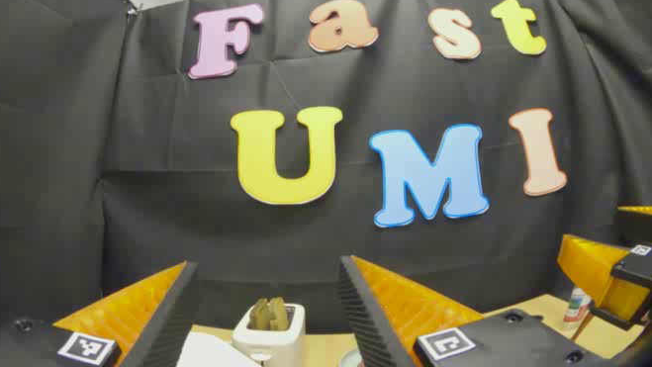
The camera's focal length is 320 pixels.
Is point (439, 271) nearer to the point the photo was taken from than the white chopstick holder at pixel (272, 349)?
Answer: no
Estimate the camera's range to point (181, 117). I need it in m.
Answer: 0.963
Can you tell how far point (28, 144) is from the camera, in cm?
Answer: 61.0
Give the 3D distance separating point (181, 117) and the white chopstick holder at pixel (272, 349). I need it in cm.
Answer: 85.8
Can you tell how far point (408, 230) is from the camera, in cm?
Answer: 87.7
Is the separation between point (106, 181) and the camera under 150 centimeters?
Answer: yes
